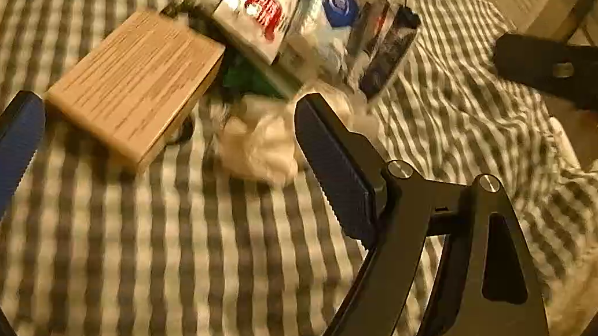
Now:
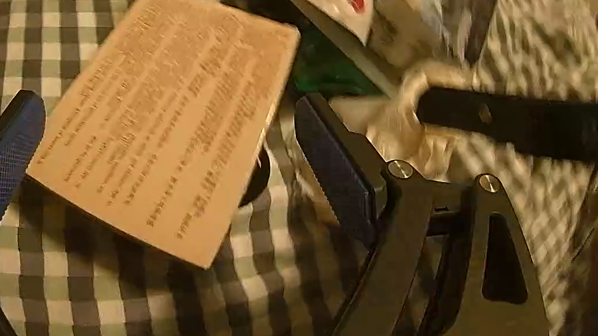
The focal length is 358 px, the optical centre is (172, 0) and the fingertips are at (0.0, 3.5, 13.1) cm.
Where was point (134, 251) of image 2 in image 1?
[102, 155]
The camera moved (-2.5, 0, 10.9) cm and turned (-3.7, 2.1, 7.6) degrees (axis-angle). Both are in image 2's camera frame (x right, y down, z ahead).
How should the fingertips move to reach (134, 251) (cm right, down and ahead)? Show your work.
Match in image 1: (102, 155)
Lens distortion: too large to triangulate
Depth ~ 12.3 cm
Right of the camera ~ -1.6 cm
Down from the camera ~ 10.6 cm
Offset = (right, down, depth) - fingertips = (-1.6, 10.6, 12.3) - (0.0, 3.5, 13.1) = (-1.6, 7.1, -0.8) cm
If I closed now, would that point be between the fingertips? no
